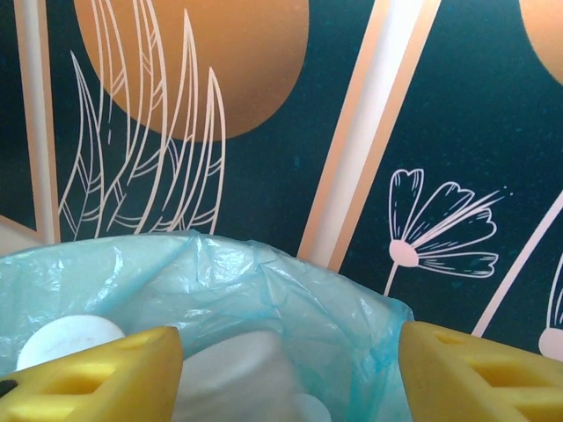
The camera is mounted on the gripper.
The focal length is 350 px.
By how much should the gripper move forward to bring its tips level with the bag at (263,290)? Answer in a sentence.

Ignoring sideways offset, the bag at (263,290) is ahead of the fingertips along the gripper's pointing direction by 9.9cm.

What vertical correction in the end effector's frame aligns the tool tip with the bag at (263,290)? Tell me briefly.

Move 6.2cm down.

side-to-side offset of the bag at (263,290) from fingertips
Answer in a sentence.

Relative to the jaws, the side-to-side position of the bag at (263,290) is 1.3cm left.

